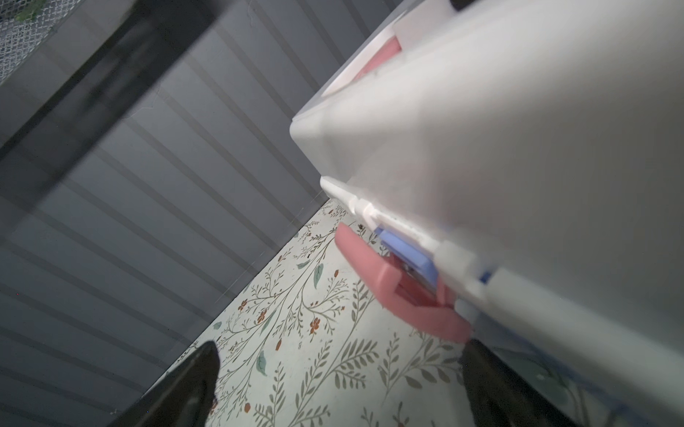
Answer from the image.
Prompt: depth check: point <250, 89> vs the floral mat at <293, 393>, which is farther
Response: Of point <250, 89> and the floral mat at <293, 393>, the more remote from the camera is point <250, 89>.

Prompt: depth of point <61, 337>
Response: Point <61, 337> has a depth from the camera of 38.2 cm.

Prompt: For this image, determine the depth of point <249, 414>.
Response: The distance from the camera to point <249, 414> is 20.5 cm.

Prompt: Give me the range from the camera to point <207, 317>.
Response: Measured from the camera, point <207, 317> is 44.5 cm away.

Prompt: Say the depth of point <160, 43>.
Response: The depth of point <160, 43> is 32.0 cm.

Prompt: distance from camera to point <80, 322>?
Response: Looking through the camera, point <80, 322> is about 38.4 cm away.

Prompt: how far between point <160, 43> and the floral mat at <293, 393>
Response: The segment joining point <160, 43> and the floral mat at <293, 393> has a length of 41.2 cm.

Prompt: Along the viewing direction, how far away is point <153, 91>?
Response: The camera sees point <153, 91> at a depth of 33.2 cm.

